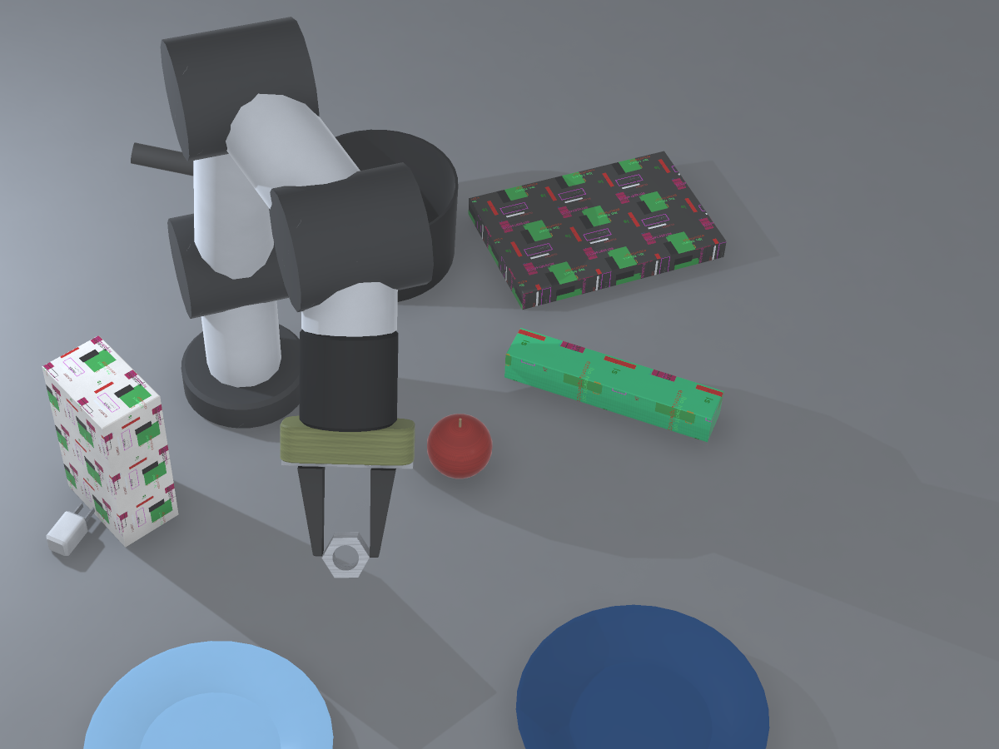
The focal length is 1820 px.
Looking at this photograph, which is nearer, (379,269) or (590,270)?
(379,269)

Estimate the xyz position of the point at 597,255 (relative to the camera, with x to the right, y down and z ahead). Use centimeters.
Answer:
(10.3, -12.6, 191.8)

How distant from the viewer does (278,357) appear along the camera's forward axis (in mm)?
1773

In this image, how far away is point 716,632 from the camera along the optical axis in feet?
5.248

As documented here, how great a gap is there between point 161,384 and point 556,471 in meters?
0.404

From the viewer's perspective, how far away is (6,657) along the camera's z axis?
1587mm

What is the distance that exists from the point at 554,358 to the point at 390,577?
0.291 metres

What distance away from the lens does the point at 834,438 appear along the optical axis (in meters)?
1.789

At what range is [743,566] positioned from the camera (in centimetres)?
168.0

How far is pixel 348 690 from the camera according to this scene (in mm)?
1576

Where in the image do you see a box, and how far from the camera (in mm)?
(613, 384), 1780 mm

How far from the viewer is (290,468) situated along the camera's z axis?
68.55 inches

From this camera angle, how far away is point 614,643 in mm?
1605

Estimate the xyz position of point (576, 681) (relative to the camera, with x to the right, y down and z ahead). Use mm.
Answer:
(67, 267, 1583)

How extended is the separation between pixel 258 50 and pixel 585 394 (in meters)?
0.569

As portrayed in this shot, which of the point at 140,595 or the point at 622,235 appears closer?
the point at 140,595

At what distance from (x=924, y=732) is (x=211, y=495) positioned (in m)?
0.682

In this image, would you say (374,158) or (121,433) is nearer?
(121,433)
